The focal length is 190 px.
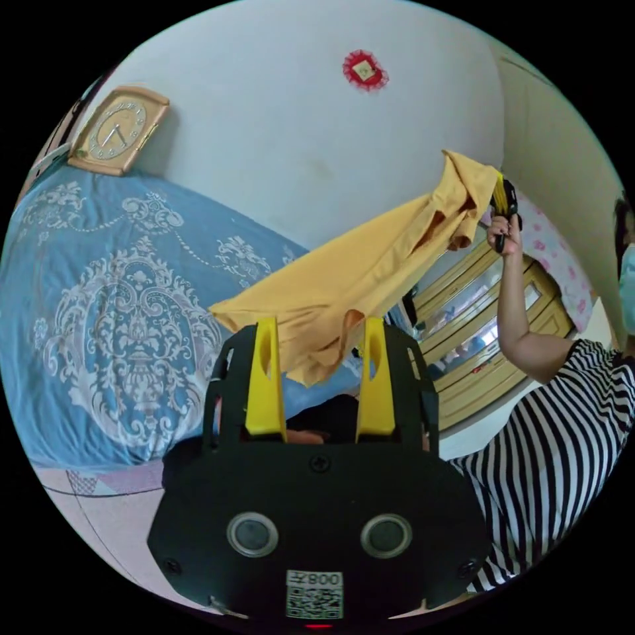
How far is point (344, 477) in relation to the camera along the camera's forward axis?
4.3 centimetres

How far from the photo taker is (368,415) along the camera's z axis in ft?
0.218

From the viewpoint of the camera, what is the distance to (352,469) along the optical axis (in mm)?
45

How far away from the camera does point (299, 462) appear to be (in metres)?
0.047

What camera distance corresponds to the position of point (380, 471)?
44mm

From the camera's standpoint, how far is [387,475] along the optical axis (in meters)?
0.043

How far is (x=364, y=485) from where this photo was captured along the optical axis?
4.1 centimetres

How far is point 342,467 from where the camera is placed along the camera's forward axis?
46 mm

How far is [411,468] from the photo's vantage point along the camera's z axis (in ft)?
0.143
